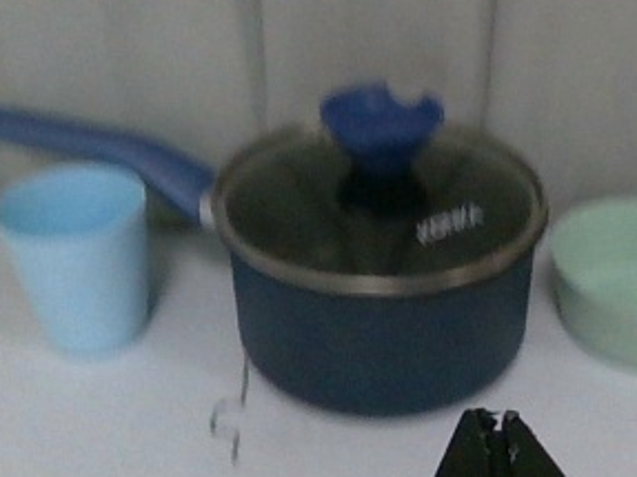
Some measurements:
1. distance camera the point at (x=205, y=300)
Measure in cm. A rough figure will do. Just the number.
53
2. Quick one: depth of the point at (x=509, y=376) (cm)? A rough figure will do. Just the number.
47
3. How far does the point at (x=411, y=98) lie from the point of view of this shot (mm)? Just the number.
500
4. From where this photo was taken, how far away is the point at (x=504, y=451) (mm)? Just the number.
88
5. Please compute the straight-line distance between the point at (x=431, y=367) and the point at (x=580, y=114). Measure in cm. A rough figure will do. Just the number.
18
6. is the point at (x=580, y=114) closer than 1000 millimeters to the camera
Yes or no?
Yes
